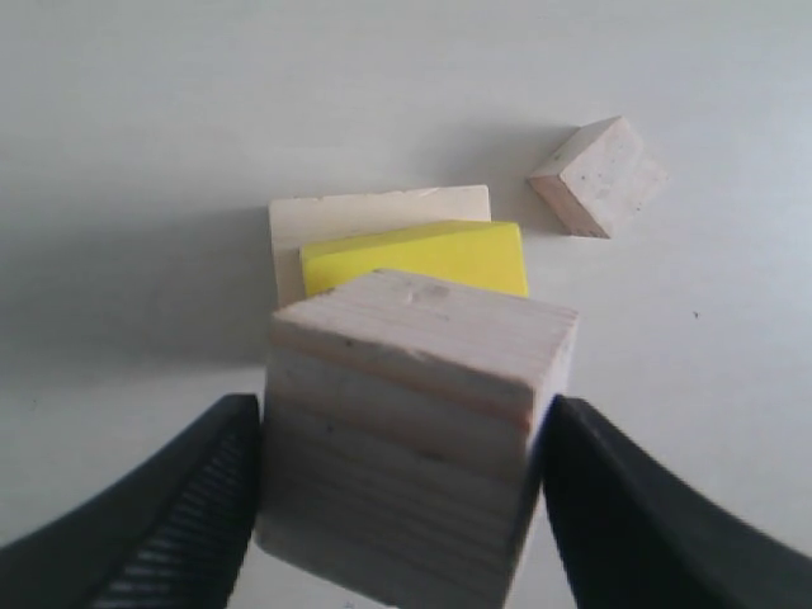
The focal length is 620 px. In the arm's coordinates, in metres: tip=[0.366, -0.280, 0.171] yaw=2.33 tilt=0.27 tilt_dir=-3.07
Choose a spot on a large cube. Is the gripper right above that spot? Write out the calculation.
Large cube: pixel (412, 383)
Where the gripper would land: (411, 442)
Error right in the picture ≈ -0.004 m
Error up in the picture ≈ 0.018 m
Picture right, in the arm's axes = (cos(yaw), sin(yaw)) = (cos(2.33), sin(2.33)) = (-0.688, 0.725)
Picture up, in the arm's axes = (-sin(yaw), cos(yaw)) = (-0.725, -0.688)
Move = error right × picture right + error up × picture up = -0.004 × (-0.688, 0.725) + 0.018 × (-0.725, -0.688) = (-0.010, -0.015) m
New position = tip + move = (0.366, -0.280) + (-0.010, -0.015) = (0.356, -0.295) m
Distance to move = √((-0.010)² + (-0.015)²) = 0.018 m
Lined up (within 0.02 m)? 0.018 < 0.02, so yes
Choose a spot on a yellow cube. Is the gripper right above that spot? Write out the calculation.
Yellow cube: pixel (477, 254)
Where the gripper would land: (411, 442)
Error right in the picture ≈ 0.027 m
Error up in the picture ≈ 0.030 m
Picture right, in the arm's axes = (cos(yaw), sin(yaw)) = (cos(2.33), sin(2.33)) = (-0.688, 0.725)
Picture up, in the arm's axes = (-sin(yaw), cos(yaw)) = (-0.725, -0.688)
Move = error right × picture right + error up × picture up = 0.027 × (-0.688, 0.725) + 0.030 × (-0.725, -0.688) = (-0.040, -0.001) m
New position = tip + move = (0.366, -0.280) + (-0.040, -0.001) = (0.326, -0.281) m
Distance to move = √((-0.040)² + (-0.001)²) = 0.040 m
Lined up (within 0.02 m)? 0.040 ≥ 0.02, so no
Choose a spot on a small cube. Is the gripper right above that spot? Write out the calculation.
Small cube: pixel (602, 176)
Where the gripper would land: (411, 442)
Error right in the picture ≈ 0.114 m
Error up in the picture ≈ 0.052 m
Picture right, in the arm's axes = (cos(yaw), sin(yaw)) = (cos(2.33), sin(2.33)) = (-0.688, 0.725)
Picture up, in the arm's axes = (-sin(yaw), cos(yaw)) = (-0.725, -0.688)
Move = error right × picture right + error up × picture up = 0.114 × (-0.688, 0.725) + 0.052 × (-0.725, -0.688) = (-0.116, 0.047) m
New position = tip + move = (0.366, -0.280) + (-0.116, 0.047) = (0.250, -0.233) m
Distance to move = √((-0.116)² + 0.047²) = 0.125 m
Lined up (within 0.02 m)? 0.125 ≥ 0.02, so no
